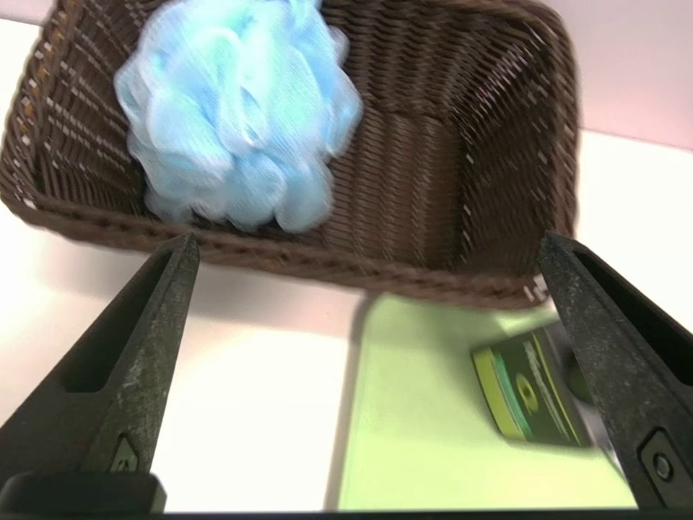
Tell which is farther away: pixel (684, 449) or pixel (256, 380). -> Pixel (256, 380) is further.
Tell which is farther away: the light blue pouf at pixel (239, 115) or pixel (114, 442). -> The light blue pouf at pixel (239, 115) is further.
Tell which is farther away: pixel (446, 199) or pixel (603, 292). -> Pixel (446, 199) is further.
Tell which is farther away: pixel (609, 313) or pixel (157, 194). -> Pixel (157, 194) is further.
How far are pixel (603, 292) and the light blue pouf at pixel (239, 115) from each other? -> That's roughly 7.3in.
